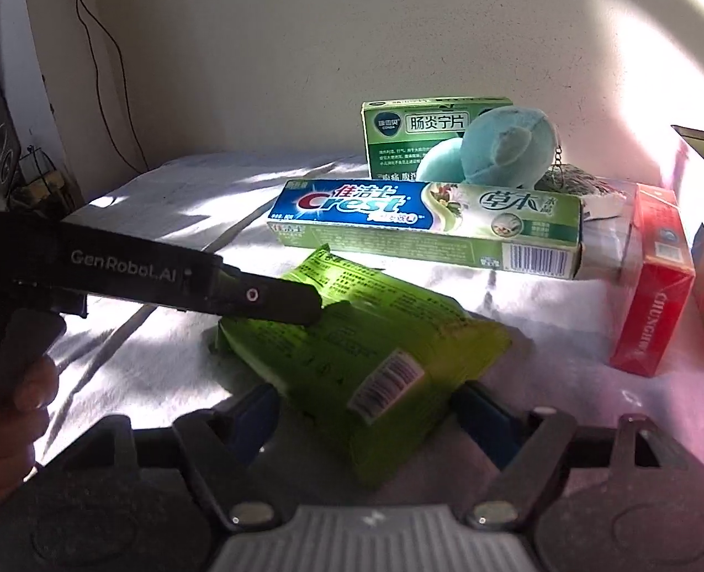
The image puts the surface at 386,376 at a depth of 0.142 m.
In the real scene, the surface at 386,376 and the surface at 628,138 are separated by 0.339 m, point to point.
The real-world distance between the surface at 678,173 and the surface at 481,223 is approximately 0.167 m.
The surface at 336,470 sits 0.140 m from the camera.
Measured point to point, the surface at 336,470 and the surface at 600,242 are 0.215 m apart.
The z-distance from the camera to the surface at 481,223 is 0.211 m.
